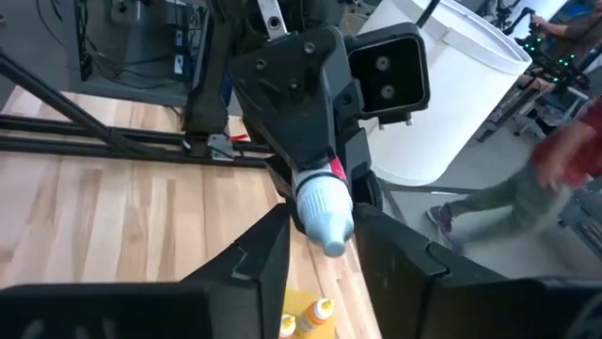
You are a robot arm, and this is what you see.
please estimate depth for the cap at (x=325, y=218)
A. 4.4 cm B. 8.6 cm
Answer: B. 8.6 cm
Measure the straight-line distance from the point at (x=245, y=215) to the point at (x=180, y=93).
A. 141.3 cm B. 98.6 cm
Answer: A. 141.3 cm
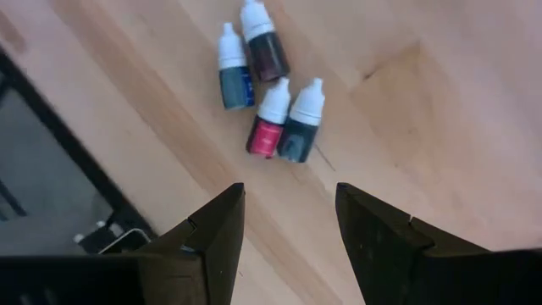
please estimate depth for the loose vials at (x=269, y=59)
A. 15.0 cm B. 9.8 cm
Answer: A. 15.0 cm
Measure the straight-line distance from the point at (x=411, y=16) to the loose vials at (x=269, y=59).
A. 7.6 cm B. 4.0 cm
Answer: A. 7.6 cm
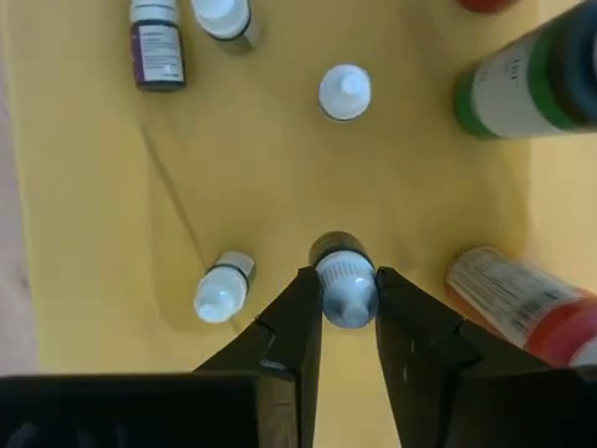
please estimate depth for the point at (x=372, y=204)
A. 27.2 cm B. 11.6 cm C. 17.8 cm
Answer: C. 17.8 cm
Measure the straight-line distance from the tray floor at (x=107, y=187) to the point at (x=200, y=220).
A. 4.3 cm B. 7.6 cm
Answer: A. 4.3 cm
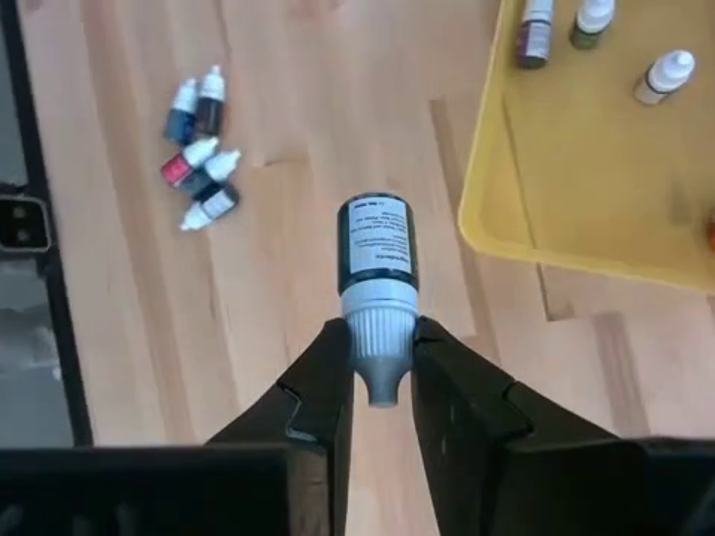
please estimate depth for the dark vial at (x=376, y=253)
A. 3.0 cm B. 10.7 cm C. 5.6 cm
Answer: B. 10.7 cm
Measure the straight-line distance from the point at (x=641, y=199) to the dark vial at (x=376, y=253).
A. 12.7 cm B. 24.7 cm C. 6.5 cm
Answer: B. 24.7 cm
